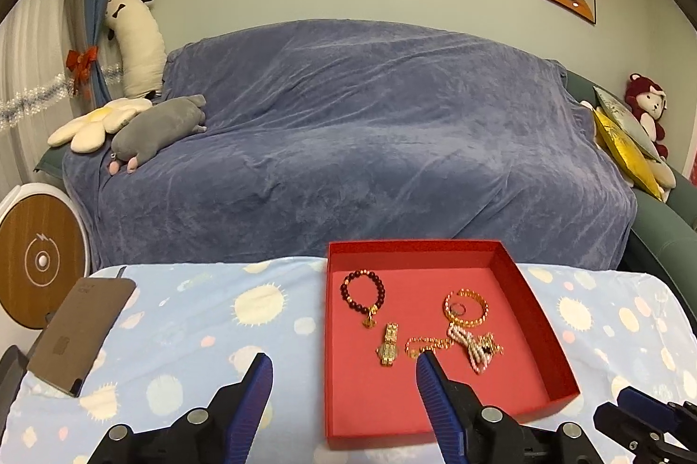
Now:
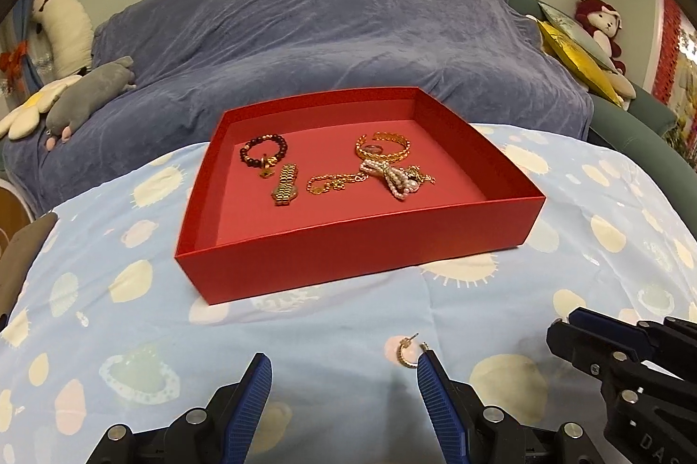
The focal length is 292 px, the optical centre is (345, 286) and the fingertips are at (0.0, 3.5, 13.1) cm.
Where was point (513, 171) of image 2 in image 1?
[565, 365]
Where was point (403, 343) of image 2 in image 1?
out of view
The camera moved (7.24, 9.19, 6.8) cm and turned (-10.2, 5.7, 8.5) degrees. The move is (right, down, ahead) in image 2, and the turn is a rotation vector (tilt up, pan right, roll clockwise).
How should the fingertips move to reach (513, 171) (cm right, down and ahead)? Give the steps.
Same point in image 1: (565, 365)
Lens distortion: too large to triangulate
Depth ≈ 18.5 cm
Right of the camera ≈ 12.9 cm
Down from the camera ≈ -8.8 cm
Offset = (right, down, depth) - fingertips = (12.9, -8.8, 18.5) - (0.0, 3.5, 13.1) = (12.9, -12.3, 5.4) cm
If I closed now, would that point be between the fingertips? no
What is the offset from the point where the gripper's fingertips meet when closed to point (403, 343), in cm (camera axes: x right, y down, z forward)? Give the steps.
Same point in image 1: out of view, so can't triangulate
Depth ≈ 16.0 cm
Right of the camera = (x - centre x) × depth / focal length = (403 - 345) × 16.0 / 292 = 3.2 cm
Down from the camera = (y - centre y) × depth / focal length = (343 - 286) × 16.0 / 292 = 3.1 cm
Offset = (right, down, depth) - fingertips = (3.2, 3.1, 16.0) - (0.0, 3.5, 13.1) = (3.2, -0.4, 2.9) cm
If I closed now, would that point be between the fingertips? no
